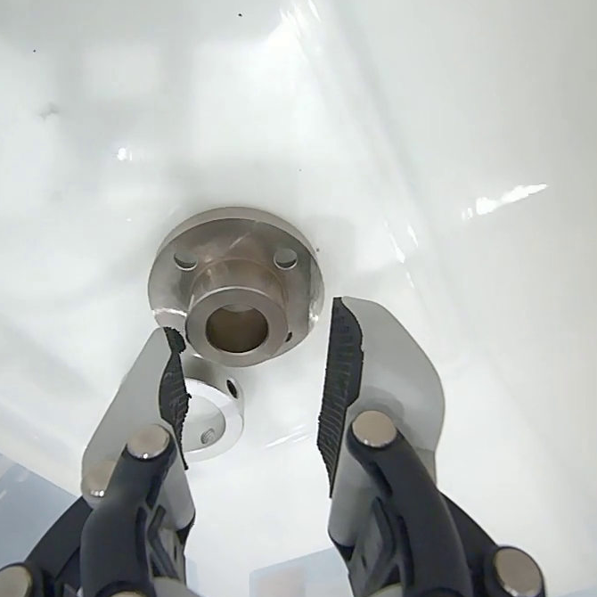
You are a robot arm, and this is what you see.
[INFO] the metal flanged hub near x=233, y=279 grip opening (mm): 50
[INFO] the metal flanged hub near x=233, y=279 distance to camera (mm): 116
